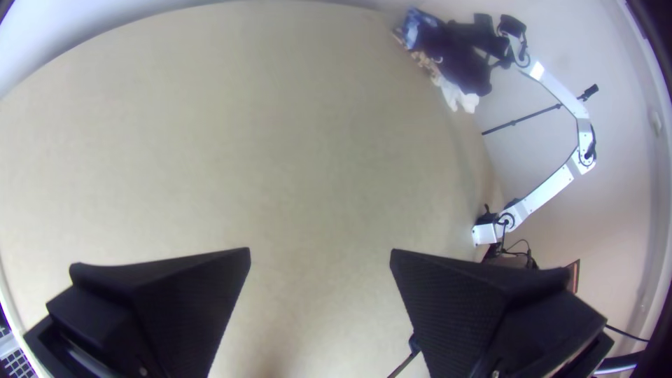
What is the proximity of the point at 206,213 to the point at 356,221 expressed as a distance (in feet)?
0.706

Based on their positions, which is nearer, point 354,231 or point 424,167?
point 354,231

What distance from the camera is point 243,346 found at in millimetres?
252

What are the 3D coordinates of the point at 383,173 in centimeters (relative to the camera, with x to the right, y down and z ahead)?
(11.2, -3.5, 40.7)

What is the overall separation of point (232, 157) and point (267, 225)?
3.86 inches

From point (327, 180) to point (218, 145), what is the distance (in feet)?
0.530

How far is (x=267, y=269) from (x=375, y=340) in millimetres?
224

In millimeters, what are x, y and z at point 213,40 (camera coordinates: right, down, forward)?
(-169, -246, 305)

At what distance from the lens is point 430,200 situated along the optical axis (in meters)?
0.456

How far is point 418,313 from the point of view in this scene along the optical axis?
3.21 inches

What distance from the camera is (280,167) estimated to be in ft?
1.057

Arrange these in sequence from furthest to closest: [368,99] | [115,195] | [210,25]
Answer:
[368,99] > [210,25] > [115,195]

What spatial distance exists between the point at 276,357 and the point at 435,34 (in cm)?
76.6

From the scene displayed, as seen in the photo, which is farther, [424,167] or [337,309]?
[424,167]

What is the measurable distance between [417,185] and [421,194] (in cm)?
1.9

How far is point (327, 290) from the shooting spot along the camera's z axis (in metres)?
0.320

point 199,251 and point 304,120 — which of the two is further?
point 304,120

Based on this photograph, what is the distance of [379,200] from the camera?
15.44 inches

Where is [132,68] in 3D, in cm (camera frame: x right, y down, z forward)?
(-27.3, -18.2, 23.8)

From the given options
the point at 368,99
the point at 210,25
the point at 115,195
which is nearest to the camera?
the point at 115,195

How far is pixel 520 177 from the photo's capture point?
1.054 metres

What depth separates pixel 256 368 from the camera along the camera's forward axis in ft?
0.824

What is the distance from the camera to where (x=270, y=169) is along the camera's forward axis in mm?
316
